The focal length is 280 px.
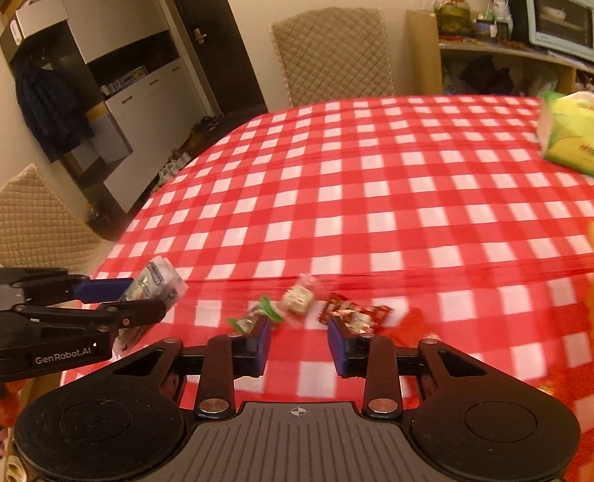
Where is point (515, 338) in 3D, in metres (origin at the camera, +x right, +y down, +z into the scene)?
(0.165, 0.072, 0.162)

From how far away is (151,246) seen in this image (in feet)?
1.199

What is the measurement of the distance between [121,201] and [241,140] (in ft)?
5.875

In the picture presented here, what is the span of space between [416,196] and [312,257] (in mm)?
135

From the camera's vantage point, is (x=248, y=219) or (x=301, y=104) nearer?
(x=248, y=219)

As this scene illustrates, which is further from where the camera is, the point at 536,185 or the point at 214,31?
the point at 214,31

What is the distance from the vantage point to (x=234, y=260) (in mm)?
300

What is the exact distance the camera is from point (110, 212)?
1885 mm

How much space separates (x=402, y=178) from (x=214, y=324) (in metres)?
0.263

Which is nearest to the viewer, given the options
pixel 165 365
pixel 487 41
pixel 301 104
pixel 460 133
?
pixel 165 365

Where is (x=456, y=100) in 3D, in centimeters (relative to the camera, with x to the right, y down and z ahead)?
(31.0, -27.9, 45.2)

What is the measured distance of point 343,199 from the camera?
12.66 inches

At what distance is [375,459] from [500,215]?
11.53 inches

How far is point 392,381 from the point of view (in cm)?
6.5

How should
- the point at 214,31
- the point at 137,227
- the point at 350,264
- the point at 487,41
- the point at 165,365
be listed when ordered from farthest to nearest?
the point at 214,31 → the point at 487,41 → the point at 137,227 → the point at 350,264 → the point at 165,365

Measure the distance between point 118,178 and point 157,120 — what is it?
2.311ft

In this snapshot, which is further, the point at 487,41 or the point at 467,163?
the point at 487,41

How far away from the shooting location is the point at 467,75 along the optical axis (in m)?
0.938

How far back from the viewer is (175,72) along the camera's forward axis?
2.326m

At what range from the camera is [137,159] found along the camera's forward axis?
1989 millimetres

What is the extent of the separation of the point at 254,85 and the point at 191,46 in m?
0.865

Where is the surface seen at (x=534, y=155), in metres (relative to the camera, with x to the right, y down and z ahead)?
(0.334, -0.126, 0.292)

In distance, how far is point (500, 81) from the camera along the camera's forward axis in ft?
2.792
